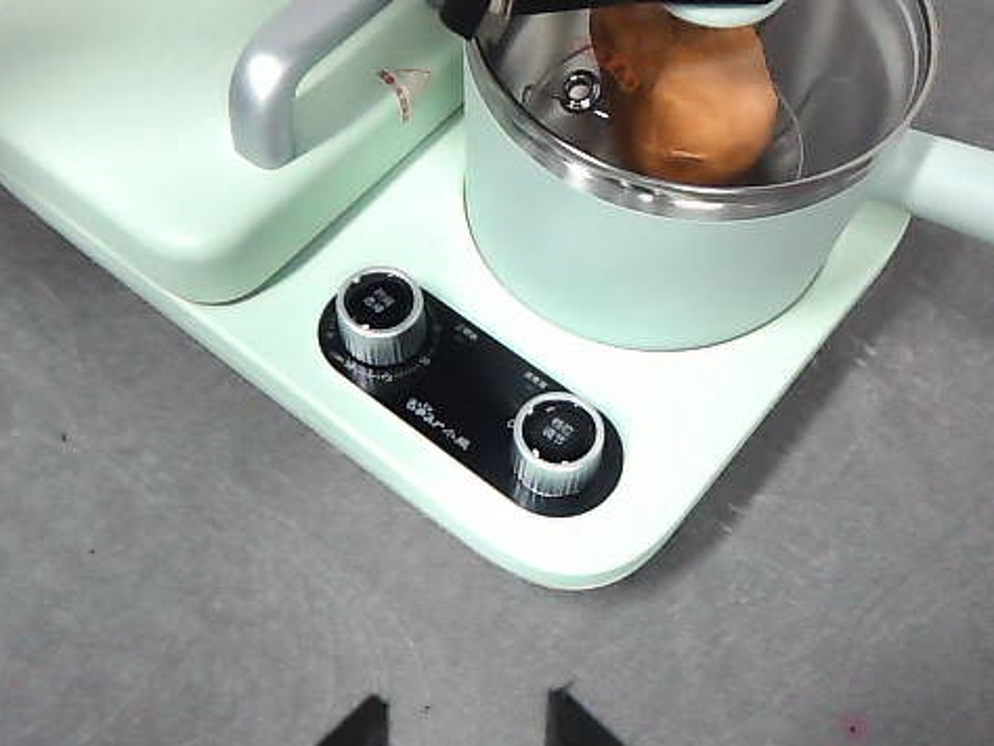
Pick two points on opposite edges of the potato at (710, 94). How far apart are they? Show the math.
Actual size ≈ 6.0 cm
Opposite edges: (607, 94), (776, 94)
Size in the image = 776 − 607 = 169 px
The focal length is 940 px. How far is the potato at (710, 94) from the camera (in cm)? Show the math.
Depth = focal length × actual size / size in the image = 940 × 6.0 / 169 = 33.4 cm
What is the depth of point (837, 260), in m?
0.388
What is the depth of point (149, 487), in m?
0.407
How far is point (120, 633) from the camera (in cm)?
38.0
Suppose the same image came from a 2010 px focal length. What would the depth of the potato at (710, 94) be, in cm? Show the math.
Depth = focal length × actual size / size in the image = 2010 × 6.0 / 169 = 71.4 cm
